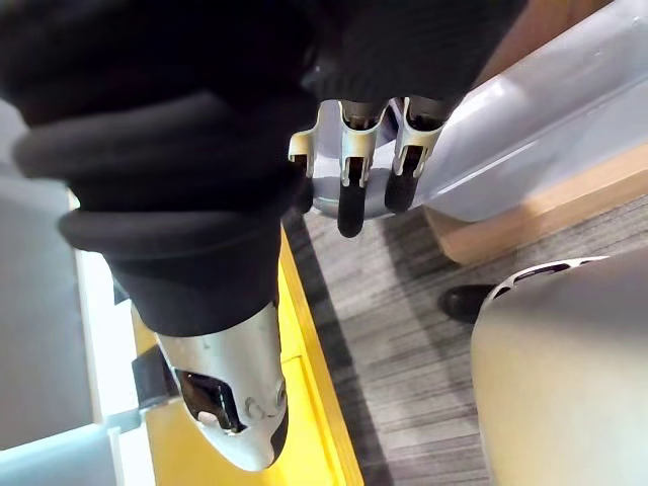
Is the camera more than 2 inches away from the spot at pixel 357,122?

Yep

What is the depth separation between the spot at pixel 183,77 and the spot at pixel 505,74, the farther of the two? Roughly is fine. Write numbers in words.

Three inches

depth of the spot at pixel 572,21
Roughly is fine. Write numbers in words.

Six inches

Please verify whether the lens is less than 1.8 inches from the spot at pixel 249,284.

Nope

